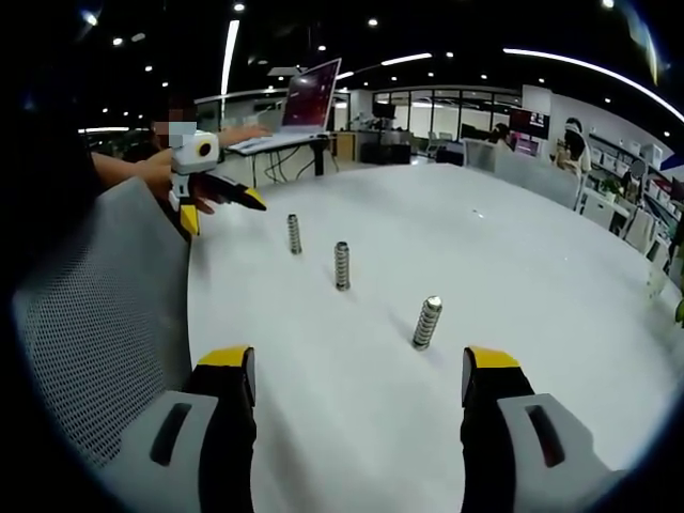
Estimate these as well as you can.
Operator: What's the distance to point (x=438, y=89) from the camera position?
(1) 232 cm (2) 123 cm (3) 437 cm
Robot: (3)
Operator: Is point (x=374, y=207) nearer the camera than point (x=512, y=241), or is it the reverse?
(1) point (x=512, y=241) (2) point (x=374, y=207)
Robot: (1)
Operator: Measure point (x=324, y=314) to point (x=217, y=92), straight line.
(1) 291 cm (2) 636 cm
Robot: (2)
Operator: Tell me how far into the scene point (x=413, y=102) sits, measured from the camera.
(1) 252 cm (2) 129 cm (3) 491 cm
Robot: (3)
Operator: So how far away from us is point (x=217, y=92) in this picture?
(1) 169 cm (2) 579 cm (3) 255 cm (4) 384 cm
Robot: (4)
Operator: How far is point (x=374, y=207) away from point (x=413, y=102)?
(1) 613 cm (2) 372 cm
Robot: (1)
